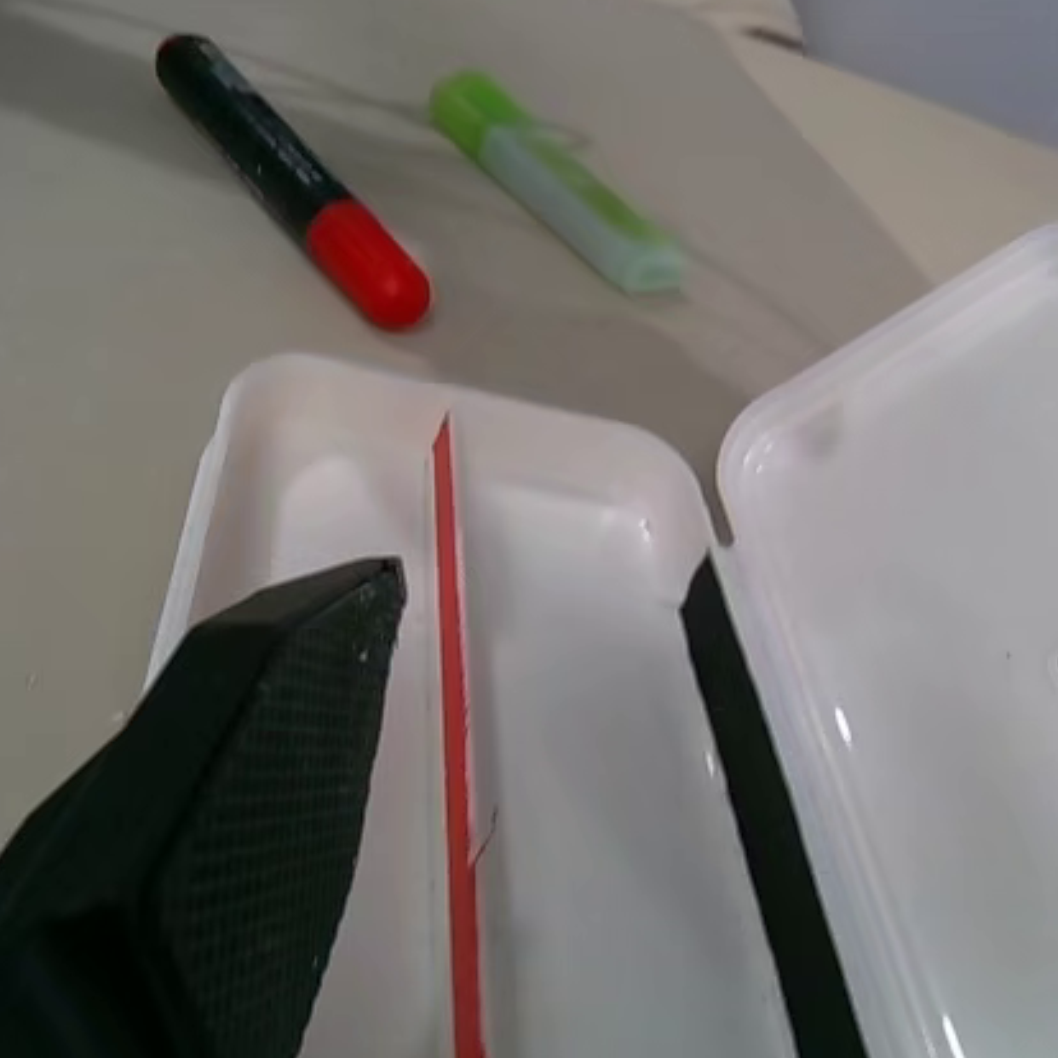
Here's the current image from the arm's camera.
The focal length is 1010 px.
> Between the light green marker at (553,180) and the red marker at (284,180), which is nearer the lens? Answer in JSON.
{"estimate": "red marker"}
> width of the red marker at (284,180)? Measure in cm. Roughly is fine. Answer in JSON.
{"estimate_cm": 2}
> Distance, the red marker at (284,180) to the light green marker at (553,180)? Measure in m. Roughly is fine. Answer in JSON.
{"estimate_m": 0.09}
